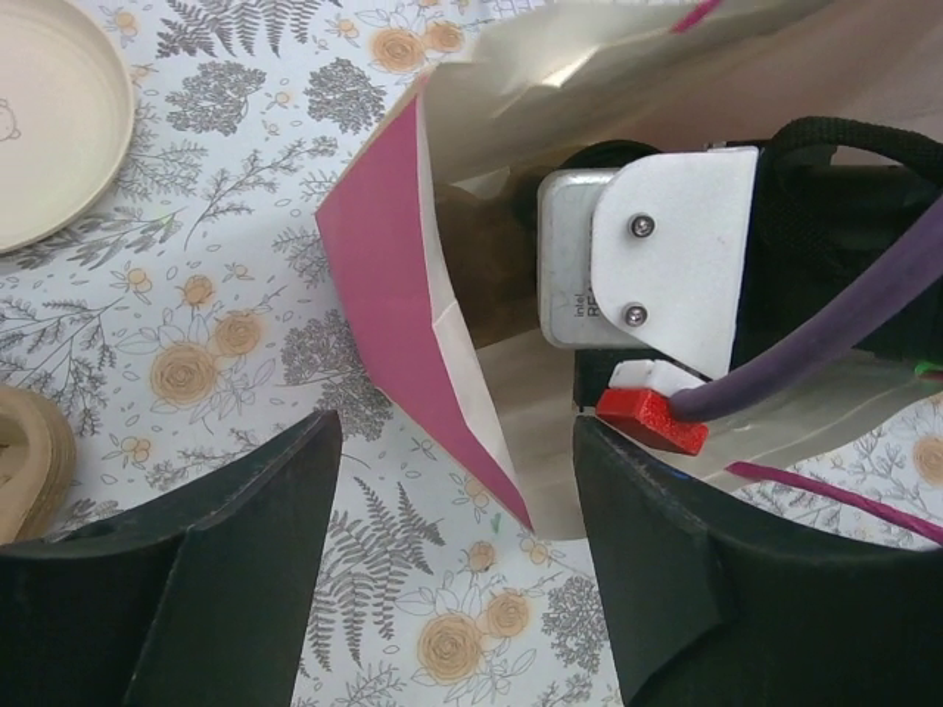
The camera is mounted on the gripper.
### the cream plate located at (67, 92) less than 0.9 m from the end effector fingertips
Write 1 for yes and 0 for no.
1

